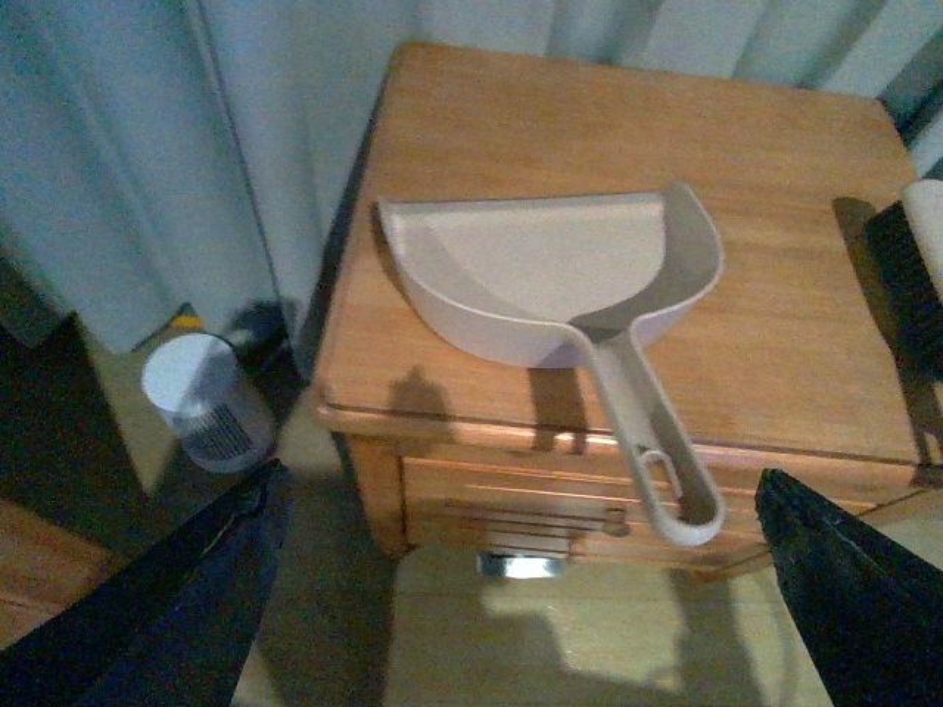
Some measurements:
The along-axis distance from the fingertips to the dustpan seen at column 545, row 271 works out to 32.3 cm.
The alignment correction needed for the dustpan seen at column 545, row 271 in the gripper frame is 4.6 cm to the right and 8.7 cm down.
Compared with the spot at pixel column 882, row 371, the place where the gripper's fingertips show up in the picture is lower.
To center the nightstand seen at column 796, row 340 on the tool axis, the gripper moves 22.1 cm to the right and 12.4 cm down.
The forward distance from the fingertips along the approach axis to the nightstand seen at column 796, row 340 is 28.6 cm.
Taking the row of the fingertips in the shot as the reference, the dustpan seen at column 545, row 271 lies above it.
